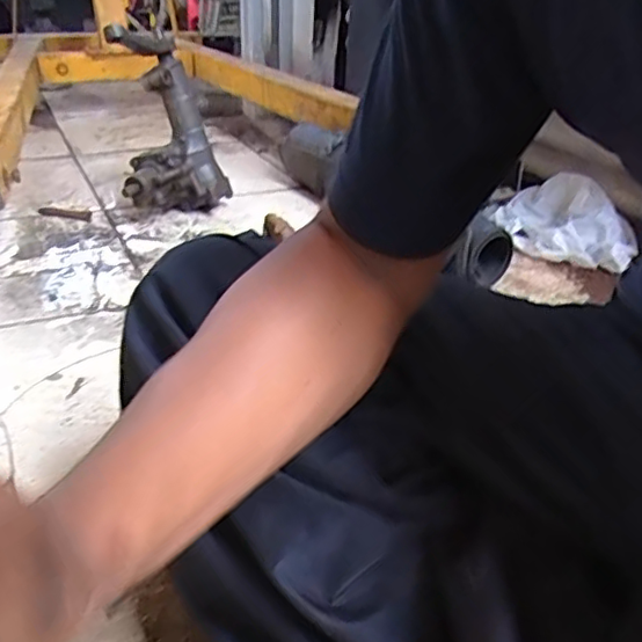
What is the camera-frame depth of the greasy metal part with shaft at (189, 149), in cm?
115.9
